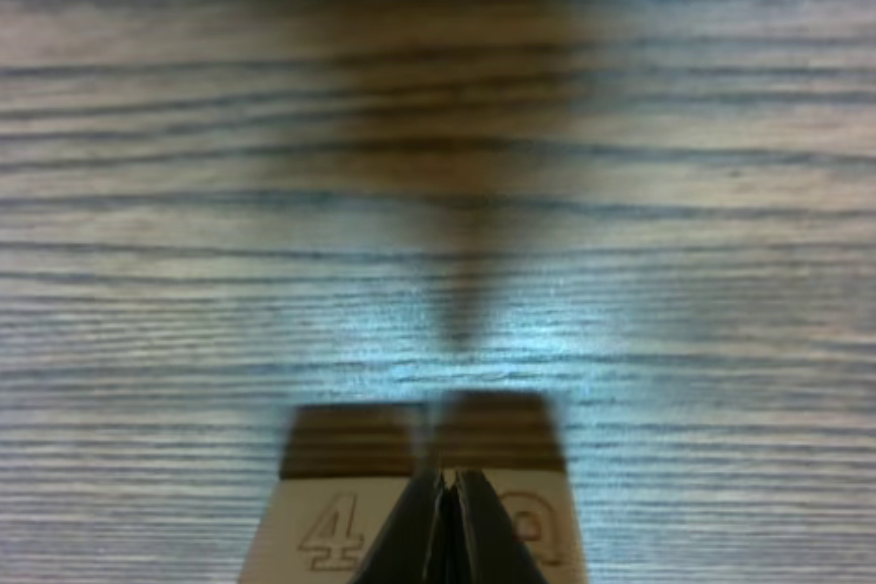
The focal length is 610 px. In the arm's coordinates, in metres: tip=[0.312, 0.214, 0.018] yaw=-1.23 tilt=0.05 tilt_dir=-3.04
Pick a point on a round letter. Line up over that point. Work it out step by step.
Round letter: pixel (536, 527)
Spot straight below the gripper: (447, 398)
Error right in the picture ≈ 0.018 m
Error up in the picture ≈ -0.019 m
Picture right, in the arm's axes = (cos(yaw), sin(yaw)) = (cos(-1.23), sin(-1.23)) = (0.334, -0.942)
Picture up, in the arm's axes = (-sin(yaw), cos(yaw)) = (0.942, 0.334)
Move = error right × picture right + error up × picture up = 0.018 × (0.334, -0.942) + (-0.019) × (0.942, 0.334) = (-0.012, -0.023) m
New position = tip + move = (0.312, 0.214) + (-0.012, -0.023) = (0.300, 0.191) m
Length of the move = √((-0.012)² + (-0.023)²) = 0.026 m
Already lined up (within 0.02 m)? 0.026 ≥ 0.02, so no
